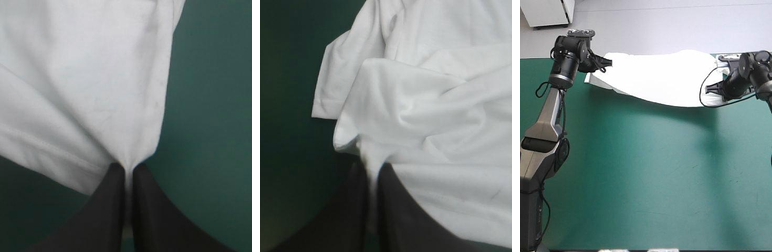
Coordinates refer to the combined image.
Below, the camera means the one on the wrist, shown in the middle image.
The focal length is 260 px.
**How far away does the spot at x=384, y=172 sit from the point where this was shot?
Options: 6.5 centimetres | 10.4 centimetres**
10.4 centimetres

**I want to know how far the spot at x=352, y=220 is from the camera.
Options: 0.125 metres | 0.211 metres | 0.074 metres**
0.074 metres

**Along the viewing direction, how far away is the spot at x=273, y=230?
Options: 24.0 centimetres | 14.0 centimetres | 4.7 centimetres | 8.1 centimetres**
24.0 centimetres

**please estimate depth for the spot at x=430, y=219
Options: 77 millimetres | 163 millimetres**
77 millimetres

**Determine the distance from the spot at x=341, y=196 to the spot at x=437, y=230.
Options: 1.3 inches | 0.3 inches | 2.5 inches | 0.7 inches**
1.3 inches

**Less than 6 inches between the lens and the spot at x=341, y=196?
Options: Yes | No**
Yes

